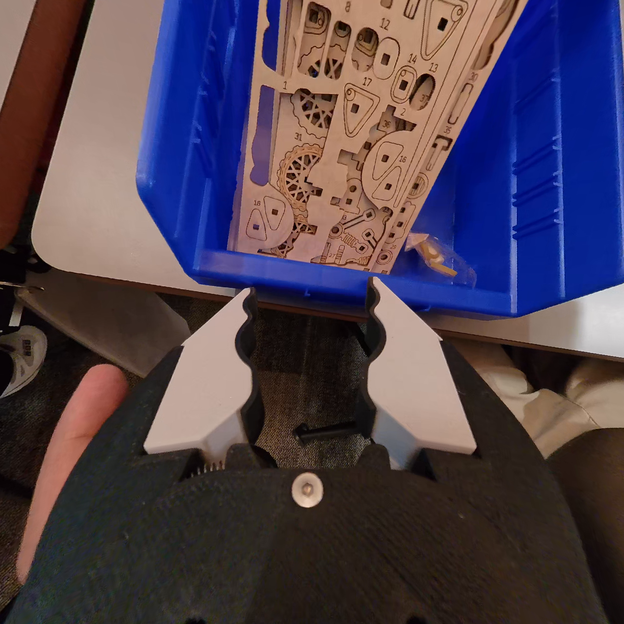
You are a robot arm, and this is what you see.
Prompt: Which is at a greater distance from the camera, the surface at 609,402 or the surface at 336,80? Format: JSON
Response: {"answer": "surface at 609,402"}

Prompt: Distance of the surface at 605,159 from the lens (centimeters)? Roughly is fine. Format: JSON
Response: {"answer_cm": 13}

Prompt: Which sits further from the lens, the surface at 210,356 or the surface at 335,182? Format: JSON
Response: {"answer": "surface at 335,182"}

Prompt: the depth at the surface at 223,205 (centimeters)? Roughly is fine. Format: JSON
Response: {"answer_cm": 16}

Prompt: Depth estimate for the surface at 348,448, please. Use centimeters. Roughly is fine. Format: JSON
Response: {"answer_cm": 90}

